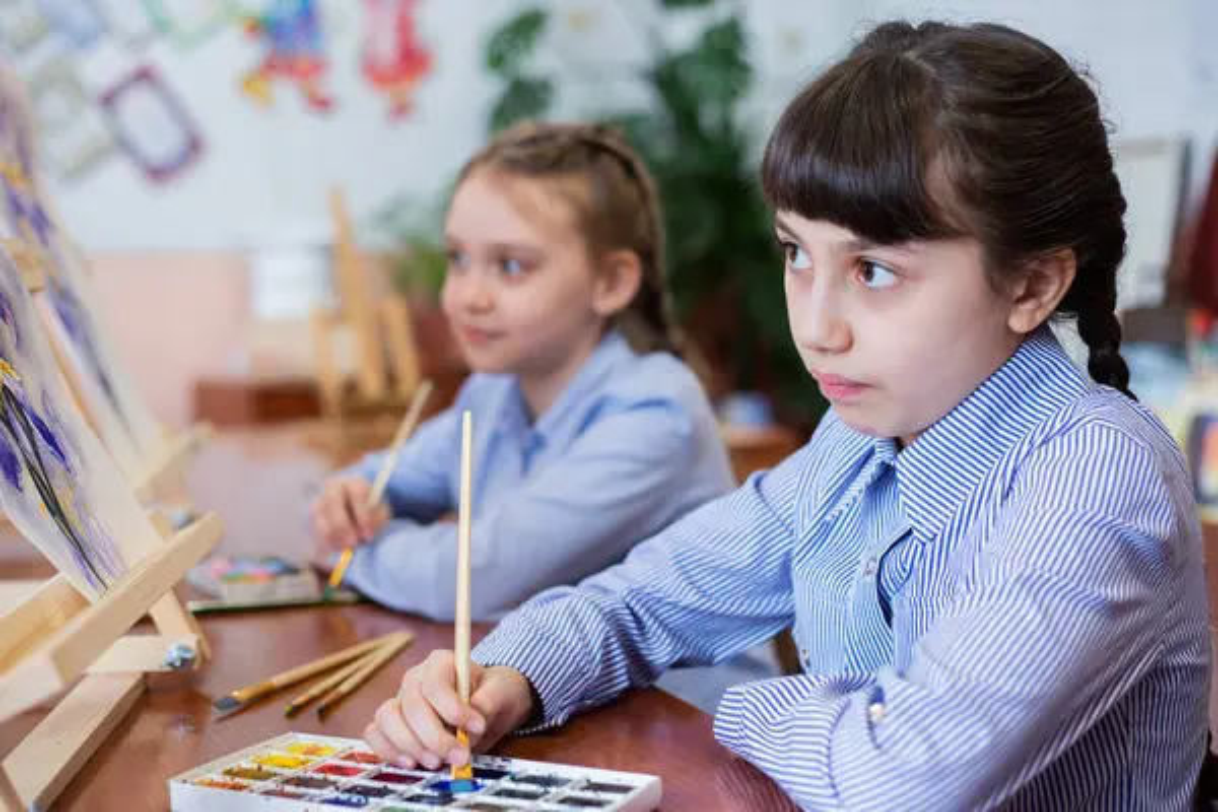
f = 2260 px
At full length, the paintbrush at 461,589 measures close to 0.19 m.
The segment joining the shirt cuff at 776,715 and the watercolor paint set at 254,579 has a length of 0.50 m.
Of the pair the watercolor paint set at 254,579 and the shirt cuff at 776,715, the one farther out is the watercolor paint set.
